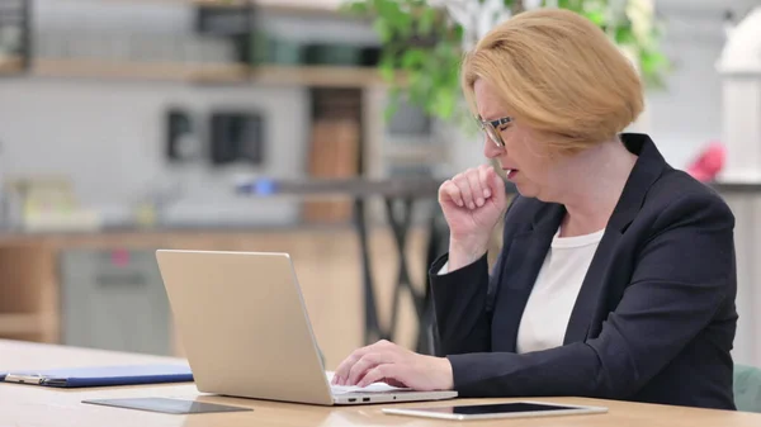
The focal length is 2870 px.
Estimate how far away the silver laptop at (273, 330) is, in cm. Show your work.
Edge pixels: (195, 383), (456, 392)
True span ≈ 31.9 cm
Span in pixels = sqrt((456 - 195)^2 + (392 - 383)^2) = 261 px
Depth = focal length * true span / span in pixels = 2870 * 31.9 / 261 = 350.8 cm
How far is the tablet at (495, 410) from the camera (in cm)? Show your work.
Edge pixels: (399, 414), (595, 406)
True span ≈ 22.7 cm
Span in pixels = sqrt((595 - 399)^2 + (414 - 406)^2) = 196 px
Depth = focal length * true span / span in pixels = 2870 * 22.7 / 196 = 332.4 cm
